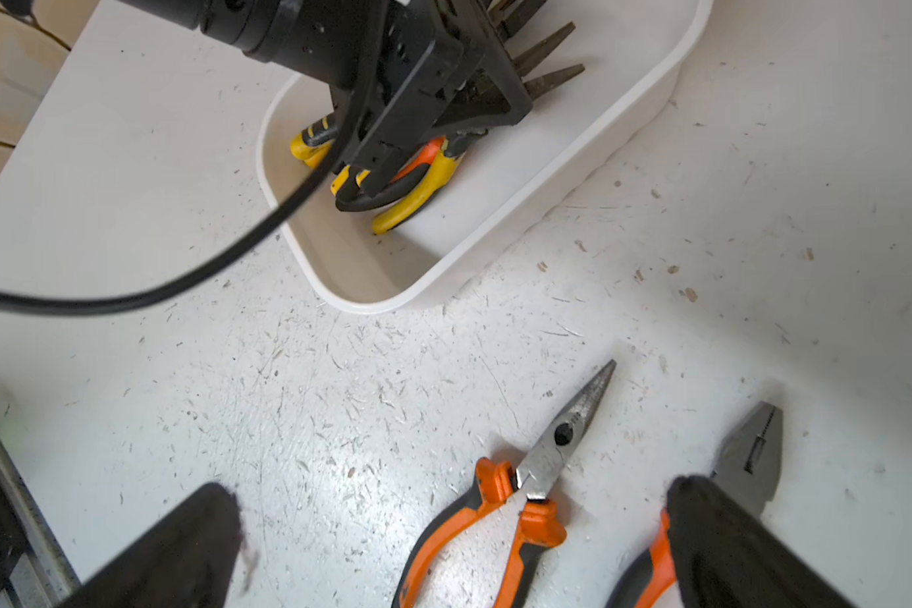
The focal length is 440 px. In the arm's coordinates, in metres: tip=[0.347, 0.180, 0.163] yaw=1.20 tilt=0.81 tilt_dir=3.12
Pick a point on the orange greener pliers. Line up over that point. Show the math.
Orange greener pliers: at (498, 478)
Going straight down, the gripper lands at: (537, 448)
Offset right in the picture ≈ -0.019 m
Offset up in the picture ≈ -0.014 m
Picture right, in the arm's axes = (cos(yaw), sin(yaw)) = (cos(1.20), sin(1.20)) = (0.362, 0.932)
Picture up, in the arm's axes = (-sin(yaw), cos(yaw)) = (-0.932, 0.362)
Move = offset right × picture right + offset up × picture up = -0.019 × (0.362, 0.932) + (-0.014) × (-0.932, 0.362) = (0.006, -0.023) m
New position = tip + move = (0.347, 0.180) + (0.006, -0.023) = (0.353, 0.157) m
Distance to move = √(0.006² + (-0.023)²) = 0.024 m
Lined up before moving (within 0.02 m)? 0.024 ≥ 0.02, so no
